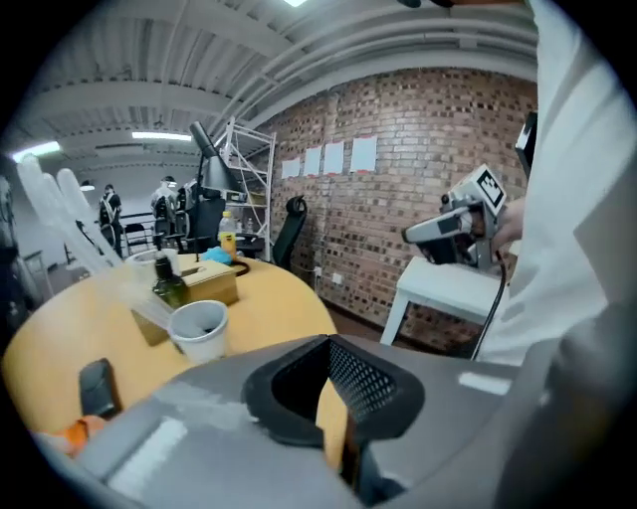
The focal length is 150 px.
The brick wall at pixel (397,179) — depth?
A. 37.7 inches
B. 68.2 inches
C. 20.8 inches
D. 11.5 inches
A
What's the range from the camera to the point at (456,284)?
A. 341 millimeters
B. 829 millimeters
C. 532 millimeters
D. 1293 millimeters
C
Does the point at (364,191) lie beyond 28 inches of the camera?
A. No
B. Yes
B
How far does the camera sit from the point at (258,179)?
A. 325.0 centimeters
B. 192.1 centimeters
B
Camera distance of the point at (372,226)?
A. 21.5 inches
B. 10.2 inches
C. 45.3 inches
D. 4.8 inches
C
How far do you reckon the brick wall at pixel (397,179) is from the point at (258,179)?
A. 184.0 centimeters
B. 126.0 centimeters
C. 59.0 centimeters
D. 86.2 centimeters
A
